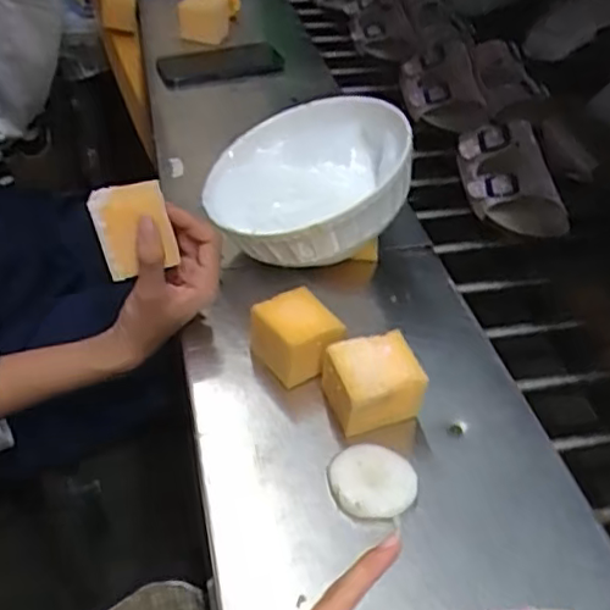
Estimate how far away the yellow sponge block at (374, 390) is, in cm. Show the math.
Endpoints: (325, 400), (424, 369)
Physical size: about 7.1 cm
Size in pixels = sqrt((424 - 325)^2 + (400 - 369)^2) = 104 px
Focal length: about 710 px
Distance from the camera = focal length * physical size / size in pixels = 710 * 7.1 / 104 = 48.5 cm
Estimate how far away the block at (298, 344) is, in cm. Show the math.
Endpoints: (252, 306), (319, 374)
Physical size: about 7.0 cm
Size in pixels = sqrt((319 - 252)^2 + (374 - 306)^2) = 95 px
Distance from the camera = focal length * physical size / size in pixels = 710 * 7.0 / 95 = 52.3 cm
